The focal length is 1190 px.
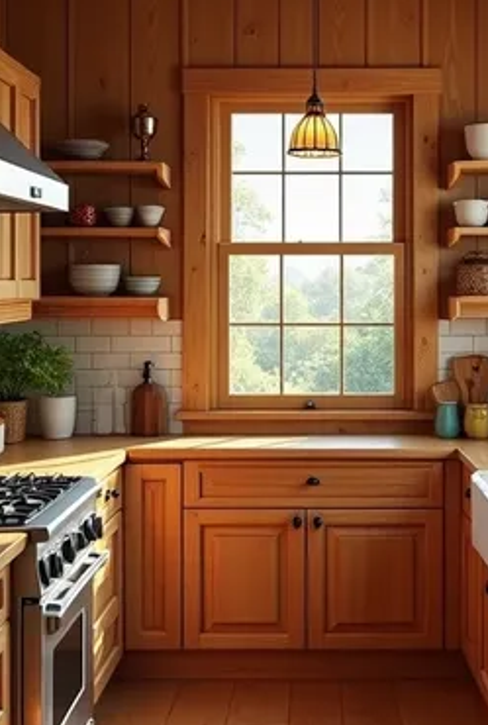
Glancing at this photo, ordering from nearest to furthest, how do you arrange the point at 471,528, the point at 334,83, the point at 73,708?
the point at 73,708 → the point at 471,528 → the point at 334,83

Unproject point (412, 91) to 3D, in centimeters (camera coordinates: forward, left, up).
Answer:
(510, -73, 117)

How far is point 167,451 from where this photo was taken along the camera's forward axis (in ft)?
15.4

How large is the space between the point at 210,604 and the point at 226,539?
27cm

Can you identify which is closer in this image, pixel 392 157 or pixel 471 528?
pixel 471 528

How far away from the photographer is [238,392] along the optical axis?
5.31 metres

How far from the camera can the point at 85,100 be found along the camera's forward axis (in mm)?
5208

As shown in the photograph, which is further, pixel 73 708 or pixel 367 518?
pixel 367 518

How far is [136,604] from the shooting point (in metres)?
4.77

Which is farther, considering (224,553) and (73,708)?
(224,553)

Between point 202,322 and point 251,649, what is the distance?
1.42 meters

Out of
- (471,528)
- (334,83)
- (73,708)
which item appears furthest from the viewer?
(334,83)

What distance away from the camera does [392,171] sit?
526cm

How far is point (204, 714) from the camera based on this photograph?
14.5 feet

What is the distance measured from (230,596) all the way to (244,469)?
510 millimetres

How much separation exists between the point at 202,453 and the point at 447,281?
4.48 ft

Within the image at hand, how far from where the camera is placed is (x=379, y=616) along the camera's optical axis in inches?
185

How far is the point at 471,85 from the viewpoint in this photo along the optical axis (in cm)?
511

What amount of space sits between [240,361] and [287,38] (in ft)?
4.67

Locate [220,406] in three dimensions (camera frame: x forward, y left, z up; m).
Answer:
(5.29, 0.10, -0.20)

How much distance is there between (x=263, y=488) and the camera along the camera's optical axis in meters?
4.72

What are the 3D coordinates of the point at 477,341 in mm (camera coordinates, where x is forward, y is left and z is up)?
(5180, -1025, 90)

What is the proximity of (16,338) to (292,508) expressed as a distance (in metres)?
1.34
